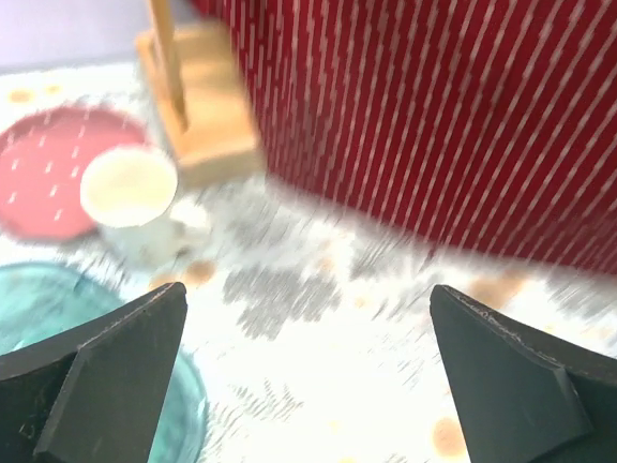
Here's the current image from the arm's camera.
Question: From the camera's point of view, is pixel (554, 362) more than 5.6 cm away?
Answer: yes

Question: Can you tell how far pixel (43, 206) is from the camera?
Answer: ~47.2 cm

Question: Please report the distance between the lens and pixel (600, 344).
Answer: ~47.4 cm

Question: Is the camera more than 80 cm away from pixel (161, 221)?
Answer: no

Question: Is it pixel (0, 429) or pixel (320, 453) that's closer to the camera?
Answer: pixel (0, 429)

